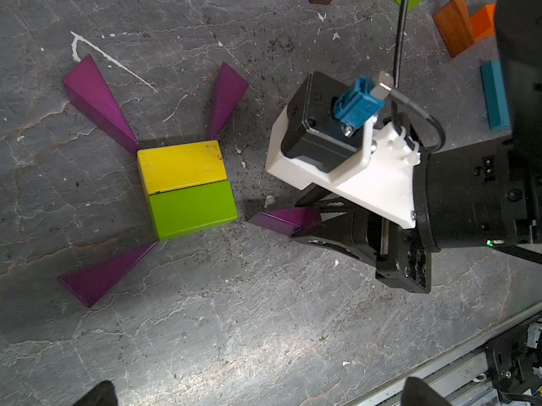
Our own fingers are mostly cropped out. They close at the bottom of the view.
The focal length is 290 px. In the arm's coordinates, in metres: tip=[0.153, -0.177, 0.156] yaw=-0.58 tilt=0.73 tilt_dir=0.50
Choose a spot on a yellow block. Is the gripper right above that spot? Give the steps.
Yellow block: pixel (175, 167)
Spot straight below the gripper: (189, 334)
Error right in the image ≈ -0.018 m
Error up in the image ≈ 0.114 m
Image right, in the arm's axes = (cos(yaw), sin(yaw)) = (cos(-0.58), sin(-0.58)) = (0.836, -0.548)
Image up, in the arm's axes = (-sin(yaw), cos(yaw)) = (0.548, 0.836)
Move = error right × image right + error up × image up = -0.018 × (0.836, -0.548) + 0.114 × (0.548, 0.836) = (0.047, 0.105) m
New position = tip + move = (0.153, -0.177) + (0.047, 0.105) = (0.200, -0.072) m
Distance to move = √(0.047² + 0.105²) = 0.115 m
Lined up (within 0.02 m)? 0.115 ≥ 0.02, so no
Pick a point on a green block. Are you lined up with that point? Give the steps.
Green block: pixel (187, 210)
Spot straight below the gripper: (189, 334)
Error right in the image ≈ -0.009 m
Error up in the image ≈ 0.085 m
Image right, in the arm's axes = (cos(yaw), sin(yaw)) = (cos(-0.58), sin(-0.58)) = (0.836, -0.548)
Image up, in the arm's axes = (-sin(yaw), cos(yaw)) = (0.548, 0.836)
Move = error right × image right + error up × image up = -0.009 × (0.836, -0.548) + 0.085 × (0.548, 0.836) = (0.039, 0.076) m
New position = tip + move = (0.153, -0.177) + (0.039, 0.076) = (0.192, -0.101) m
Distance to move = √(0.039² + 0.076²) = 0.085 m
Lined up (within 0.02 m)? 0.085 ≥ 0.02, so no
